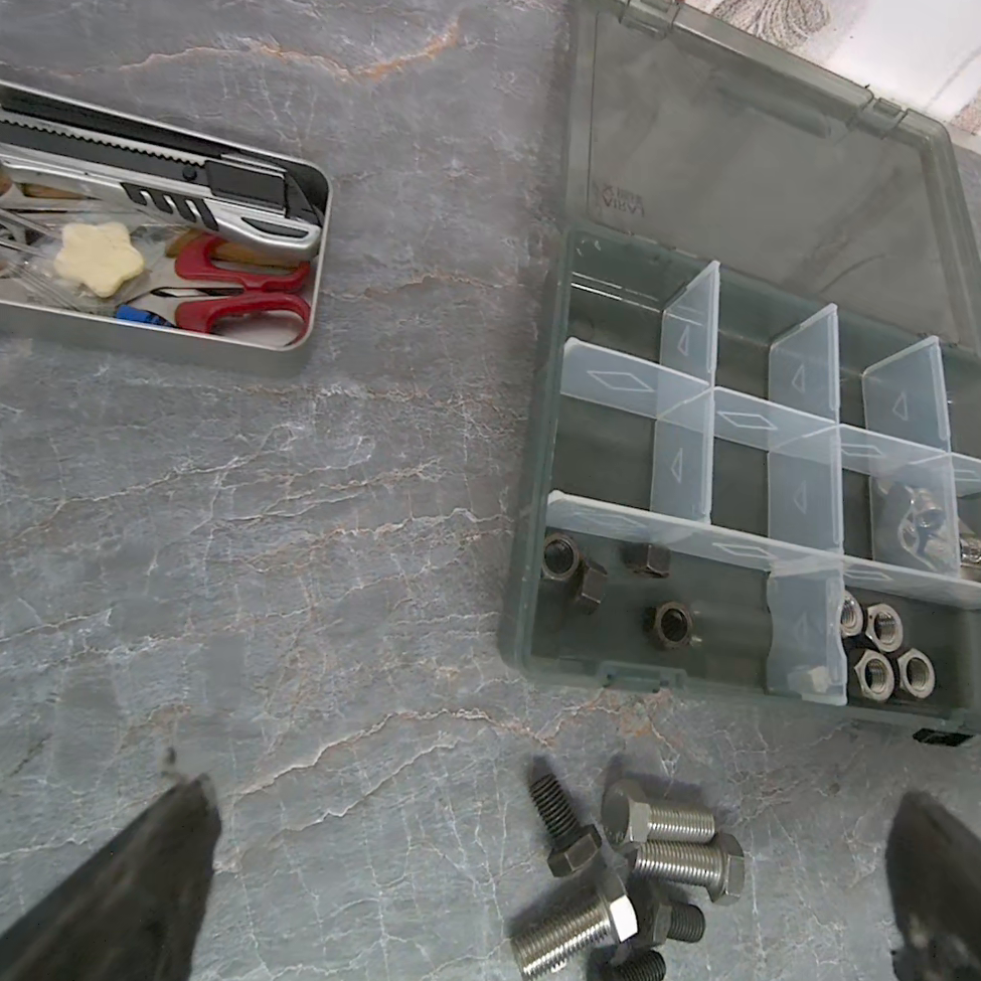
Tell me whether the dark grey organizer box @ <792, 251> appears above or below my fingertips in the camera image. Above.
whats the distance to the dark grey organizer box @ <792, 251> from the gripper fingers About 39.5 centimeters.
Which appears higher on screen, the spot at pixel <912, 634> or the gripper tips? The spot at pixel <912, 634>.
